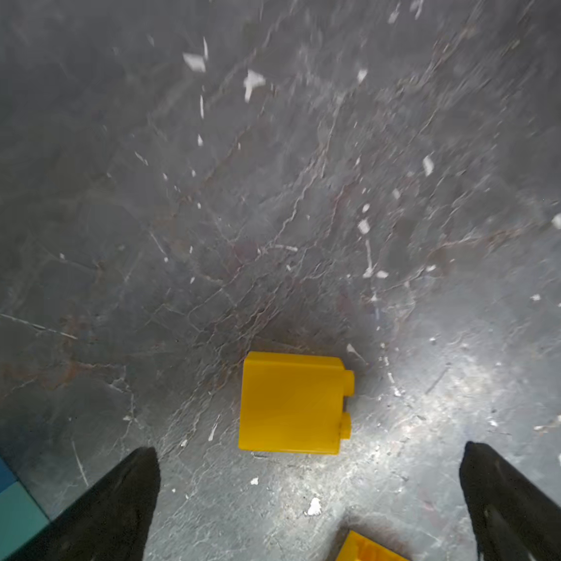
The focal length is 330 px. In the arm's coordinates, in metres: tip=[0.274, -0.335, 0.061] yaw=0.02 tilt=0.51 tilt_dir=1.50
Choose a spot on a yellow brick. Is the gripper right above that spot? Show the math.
Yellow brick: pixel (294, 403)
Where the gripper would land: (307, 432)
Offset right in the image ≈ -0.005 m
Offset up in the image ≈ 0.009 m
Image right, in the arm's axes = (cos(yaw), sin(yaw)) = (cos(0.02), sin(0.02)) = (1.000, 0.020)
Image up, in the arm's axes = (-sin(yaw), cos(yaw)) = (-0.020, 1.000)
Move = offset right * image right + offset up * image up = -0.005 * (1.000, 0.020) + 0.009 * (-0.020, 1.000) = (-0.005, 0.009) m
Target = tip + move = (0.274, -0.335) + (-0.005, 0.009) = (0.269, -0.326) m
Length of the move = sqrt((-0.005)^2 + 0.009^2) = 0.010 m
Lined up (within 0.02 m)? 0.010 < 0.02, so yes
